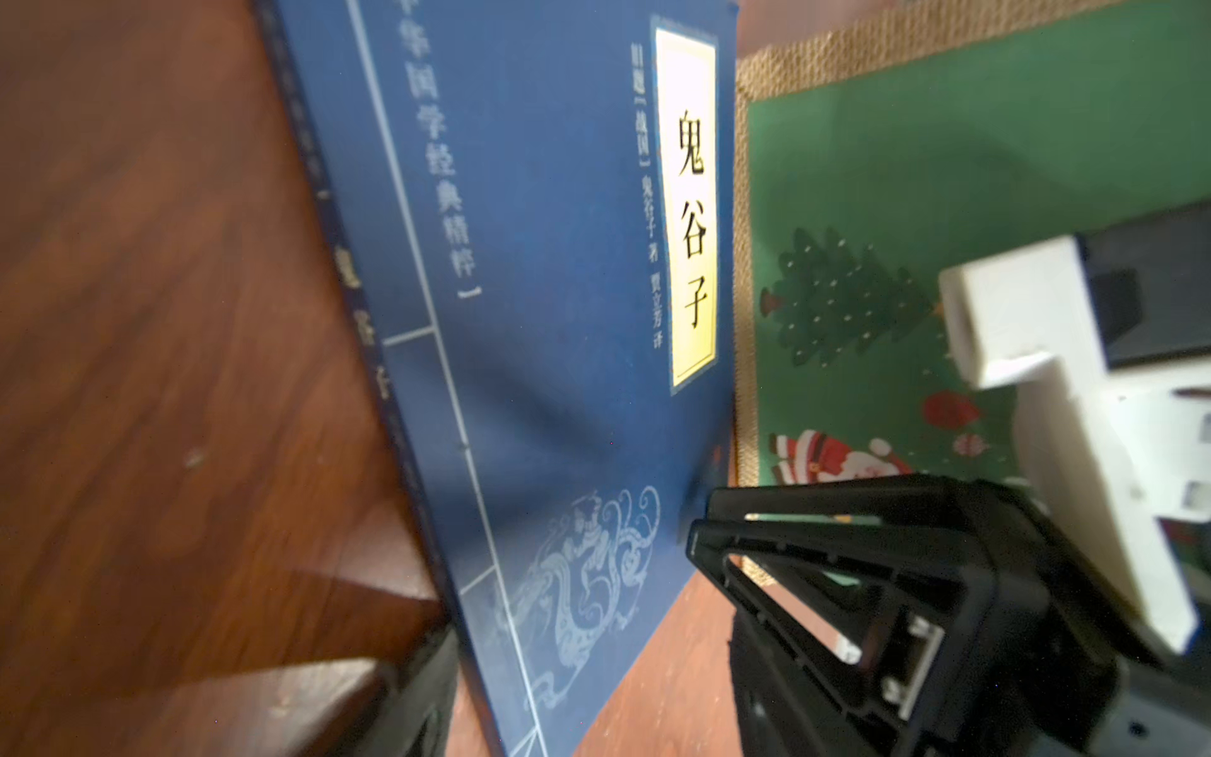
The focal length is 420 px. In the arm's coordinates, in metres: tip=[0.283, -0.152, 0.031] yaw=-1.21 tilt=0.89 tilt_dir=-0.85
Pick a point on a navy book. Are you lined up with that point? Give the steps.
Navy book: pixel (514, 137)
Spot straight below the gripper: (536, 587)
Error right in the picture ≈ -0.005 m
Error up in the picture ≈ 0.098 m
Picture right, in the arm's axes = (cos(yaw), sin(yaw)) = (cos(-1.21), sin(-1.21)) = (0.353, -0.936)
Picture up, in the arm's axes = (-sin(yaw), cos(yaw)) = (0.936, 0.353)
Move = error right × picture right + error up × picture up = -0.005 × (0.353, -0.936) + 0.098 × (0.936, 0.353) = (0.090, 0.039) m
New position = tip + move = (0.283, -0.152) + (0.090, 0.039) = (0.373, -0.113) m
Distance to move = √(0.090² + 0.039²) = 0.098 m
Lined up (within 0.02 m)? 0.098 ≥ 0.02, so no
